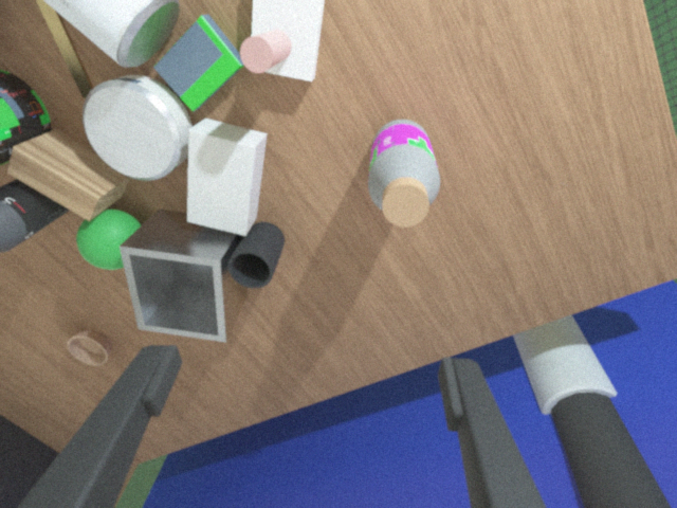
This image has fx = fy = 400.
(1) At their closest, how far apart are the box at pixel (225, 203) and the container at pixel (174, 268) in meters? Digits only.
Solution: 0.007
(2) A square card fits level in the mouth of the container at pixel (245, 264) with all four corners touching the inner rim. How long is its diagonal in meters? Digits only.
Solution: 0.037
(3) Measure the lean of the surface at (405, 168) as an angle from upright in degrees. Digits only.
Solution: 28
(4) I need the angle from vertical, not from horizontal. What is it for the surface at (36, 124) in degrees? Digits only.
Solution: 0
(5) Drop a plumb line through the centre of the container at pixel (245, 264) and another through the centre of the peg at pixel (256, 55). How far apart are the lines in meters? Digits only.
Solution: 0.185
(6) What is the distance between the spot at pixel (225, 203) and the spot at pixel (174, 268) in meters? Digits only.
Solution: 0.134
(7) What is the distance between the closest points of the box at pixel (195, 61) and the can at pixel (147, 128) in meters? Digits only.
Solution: 0.007
